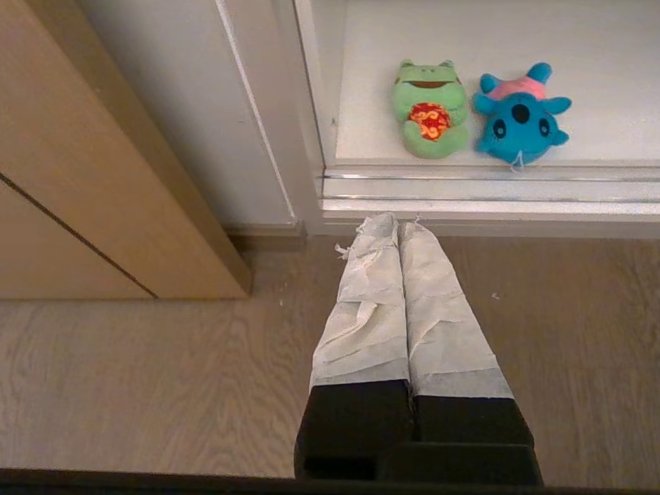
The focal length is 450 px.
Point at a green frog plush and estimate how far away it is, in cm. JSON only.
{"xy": [430, 107], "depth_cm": 74.6}
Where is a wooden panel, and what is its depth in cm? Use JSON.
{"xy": [43, 167], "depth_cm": 42.1}
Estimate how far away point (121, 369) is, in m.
0.746
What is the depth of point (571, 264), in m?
0.782
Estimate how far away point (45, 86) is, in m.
0.331
